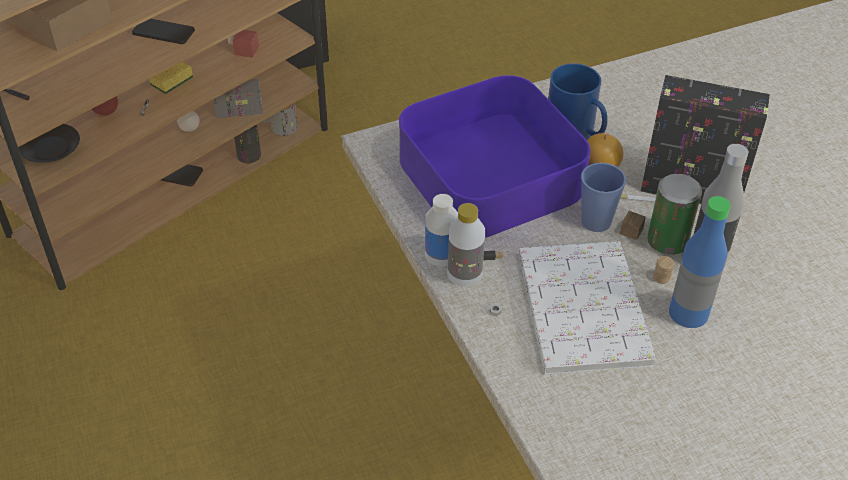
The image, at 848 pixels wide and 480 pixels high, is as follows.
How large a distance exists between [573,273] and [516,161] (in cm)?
28.2

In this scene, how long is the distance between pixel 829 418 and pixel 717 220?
323 mm

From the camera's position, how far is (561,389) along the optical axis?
1564 millimetres

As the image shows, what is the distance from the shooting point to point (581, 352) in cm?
158.9

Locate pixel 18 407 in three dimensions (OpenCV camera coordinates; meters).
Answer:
(-0.907, 0.375, 2.454)

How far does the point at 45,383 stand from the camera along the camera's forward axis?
2.500m

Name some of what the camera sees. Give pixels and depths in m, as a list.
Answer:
- bottle (466, 247): 1.634 m
- cup (600, 195): 1.709 m

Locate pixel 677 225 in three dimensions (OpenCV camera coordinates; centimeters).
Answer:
(39.1, -2.2, 169.3)

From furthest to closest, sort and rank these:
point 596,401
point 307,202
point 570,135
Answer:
point 307,202 → point 570,135 → point 596,401

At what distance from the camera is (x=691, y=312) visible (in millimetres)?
1618

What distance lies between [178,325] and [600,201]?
127.5 centimetres

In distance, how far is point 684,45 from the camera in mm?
2134

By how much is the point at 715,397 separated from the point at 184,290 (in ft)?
4.996

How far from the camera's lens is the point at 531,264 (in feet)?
5.603

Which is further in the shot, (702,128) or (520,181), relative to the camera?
(520,181)

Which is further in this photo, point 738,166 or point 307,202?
point 307,202

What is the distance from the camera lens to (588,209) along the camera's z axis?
1.748m

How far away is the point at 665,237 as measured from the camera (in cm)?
171.7
